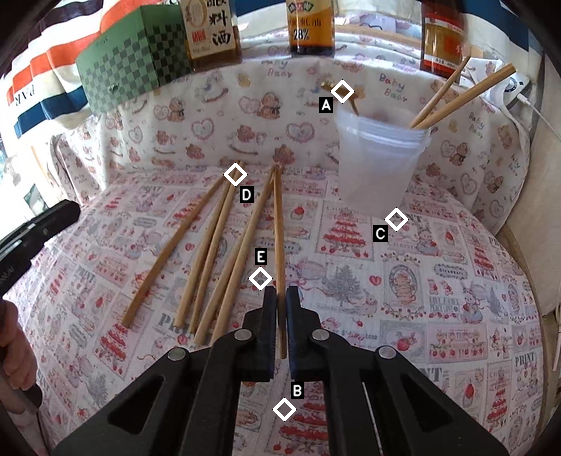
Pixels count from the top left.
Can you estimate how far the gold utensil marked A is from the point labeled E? 15.8cm
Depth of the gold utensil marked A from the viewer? 12.0cm
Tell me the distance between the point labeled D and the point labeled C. 20.8cm
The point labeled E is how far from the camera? 17.6cm
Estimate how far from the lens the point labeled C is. 21.1cm
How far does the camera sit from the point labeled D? 27.5cm
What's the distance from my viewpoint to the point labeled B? 10.6cm
